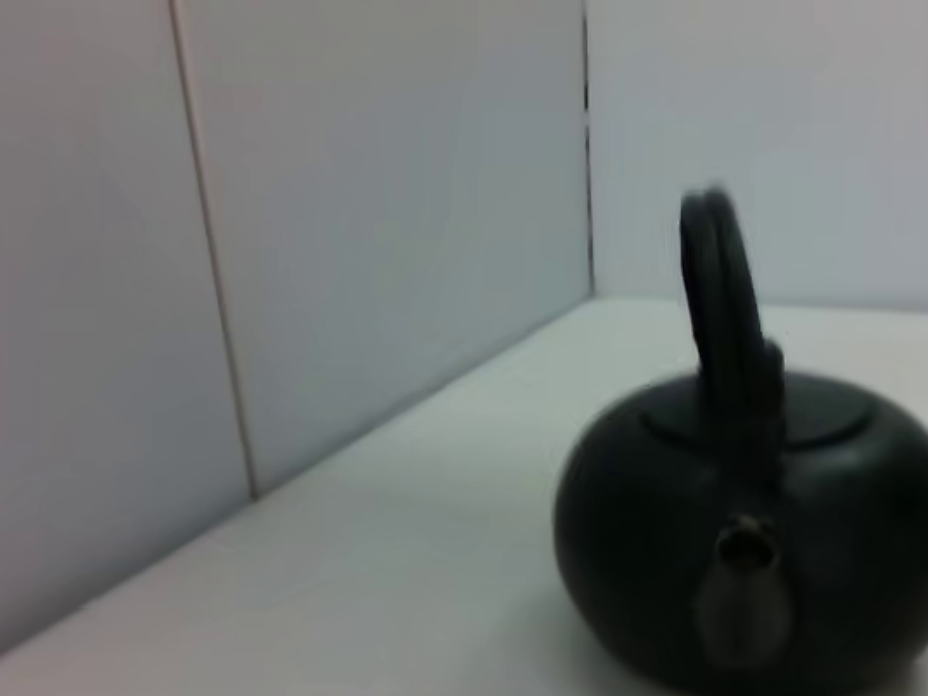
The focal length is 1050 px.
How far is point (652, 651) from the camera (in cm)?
33.1
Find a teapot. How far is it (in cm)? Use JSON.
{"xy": [750, 461], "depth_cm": 31.0}
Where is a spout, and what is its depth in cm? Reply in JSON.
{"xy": [743, 603], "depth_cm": 28.5}
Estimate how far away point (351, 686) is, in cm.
36.9
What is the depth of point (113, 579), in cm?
45.8
